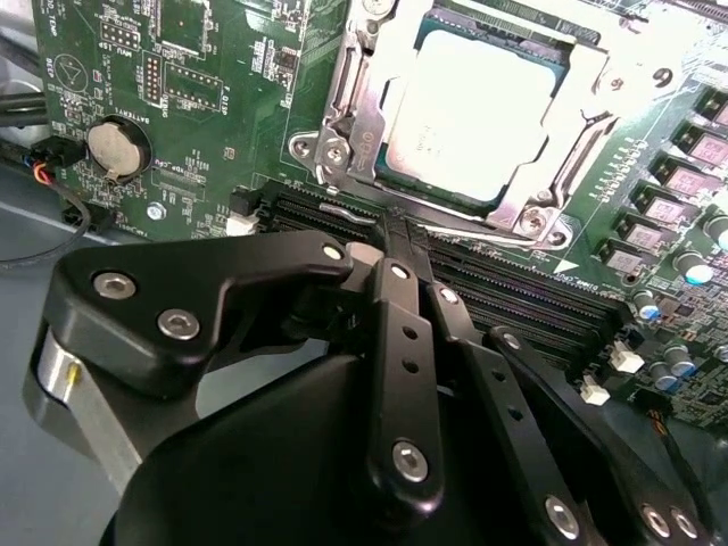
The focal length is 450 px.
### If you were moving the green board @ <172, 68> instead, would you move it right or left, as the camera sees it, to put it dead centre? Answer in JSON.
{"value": "right"}

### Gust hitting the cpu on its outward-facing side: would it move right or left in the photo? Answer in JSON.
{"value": "left"}

